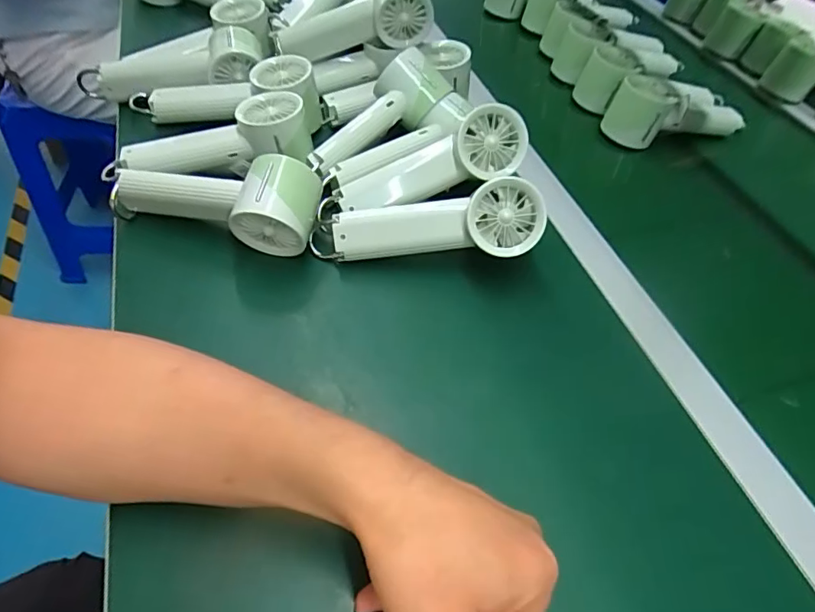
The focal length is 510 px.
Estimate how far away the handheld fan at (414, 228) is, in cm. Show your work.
Edge pixels: (314, 255), (546, 210)
True span: about 19.5 cm
Apparent span = sqrt((546 - 314)^2 + (255 - 210)^2) = 236 px
Depth = focal length * true span / apparent span = 510 * 19.5 / 236 = 42.1 cm
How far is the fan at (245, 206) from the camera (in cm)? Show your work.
Edge pixels: (120, 171), (314, 223)
True span: about 17.0 cm
Apparent span = sqrt((314 - 120)^2 + (223 - 171)^2) = 201 px
Depth = focal length * true span / apparent span = 510 * 17.0 / 201 = 43.1 cm
